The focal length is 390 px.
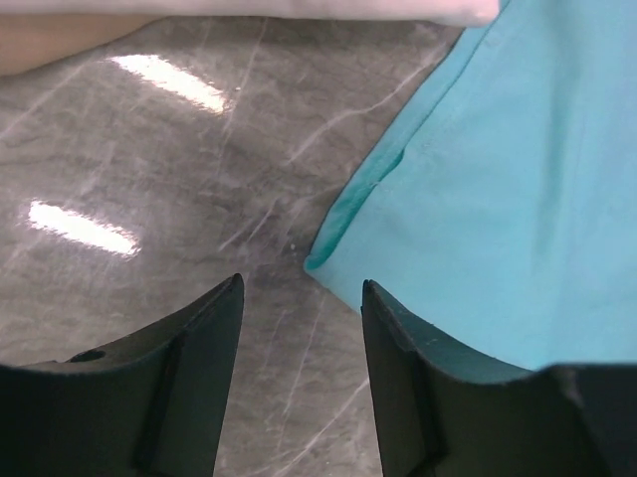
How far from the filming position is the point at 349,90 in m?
0.200

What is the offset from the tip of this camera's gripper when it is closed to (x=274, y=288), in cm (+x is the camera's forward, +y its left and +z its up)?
(6.6, 1.8, -0.9)

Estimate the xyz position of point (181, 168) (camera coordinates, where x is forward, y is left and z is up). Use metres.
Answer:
(0.185, 0.064, 0.035)

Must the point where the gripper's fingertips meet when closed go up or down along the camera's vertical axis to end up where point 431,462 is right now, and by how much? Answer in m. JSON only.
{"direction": "down", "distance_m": 0.022}

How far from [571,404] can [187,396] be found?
7.9 centimetres

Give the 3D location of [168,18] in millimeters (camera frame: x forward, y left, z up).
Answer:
(167, 64, 97)

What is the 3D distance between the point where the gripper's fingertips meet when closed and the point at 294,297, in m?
0.073

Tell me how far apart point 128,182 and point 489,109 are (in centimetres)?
20.1

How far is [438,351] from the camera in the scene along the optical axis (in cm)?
8.1

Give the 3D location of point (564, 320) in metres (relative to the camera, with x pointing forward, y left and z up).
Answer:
(0.295, -0.190, -0.061)

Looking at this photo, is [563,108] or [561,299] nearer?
[563,108]

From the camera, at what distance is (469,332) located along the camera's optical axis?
268mm

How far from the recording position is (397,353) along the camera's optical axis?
0.086 metres

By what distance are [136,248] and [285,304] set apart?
0.083m

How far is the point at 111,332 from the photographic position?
194 mm

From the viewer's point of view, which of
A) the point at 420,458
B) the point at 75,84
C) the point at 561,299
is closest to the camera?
the point at 420,458

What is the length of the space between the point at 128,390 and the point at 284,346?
17.0 cm

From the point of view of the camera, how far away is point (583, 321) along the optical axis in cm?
30.3

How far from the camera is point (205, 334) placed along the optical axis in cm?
10.1

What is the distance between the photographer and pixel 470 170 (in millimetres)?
234

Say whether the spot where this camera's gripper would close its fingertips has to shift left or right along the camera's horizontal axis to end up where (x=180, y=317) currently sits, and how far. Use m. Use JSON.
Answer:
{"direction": "left", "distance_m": 0.030}

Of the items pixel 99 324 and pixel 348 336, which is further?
pixel 348 336

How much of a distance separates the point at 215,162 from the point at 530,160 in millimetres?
194

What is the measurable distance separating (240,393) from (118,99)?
16.6 centimetres

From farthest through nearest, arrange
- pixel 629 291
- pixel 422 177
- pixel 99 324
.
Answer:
pixel 629 291 → pixel 422 177 → pixel 99 324

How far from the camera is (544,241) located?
268mm

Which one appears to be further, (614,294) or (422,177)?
(614,294)
